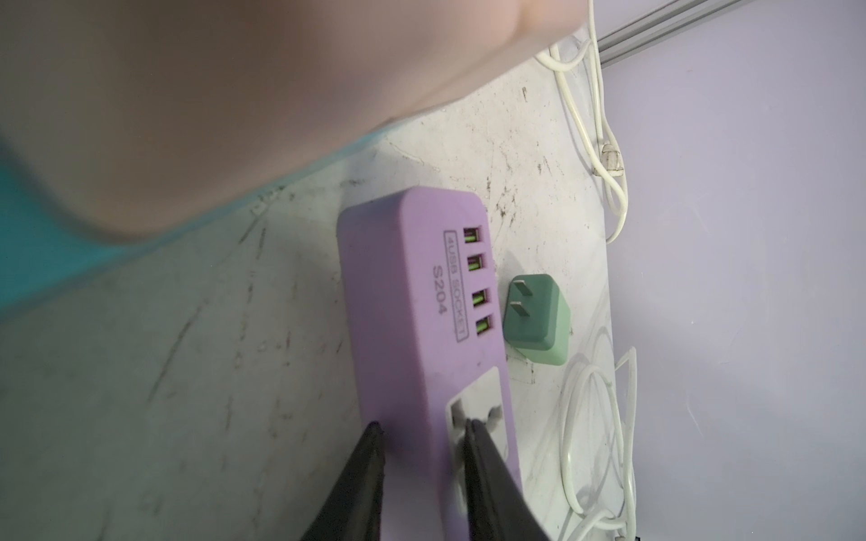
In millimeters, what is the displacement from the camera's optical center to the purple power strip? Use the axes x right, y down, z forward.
(1, 21, 87)
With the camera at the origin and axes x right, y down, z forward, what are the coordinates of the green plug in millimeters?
(64, 31, 176)
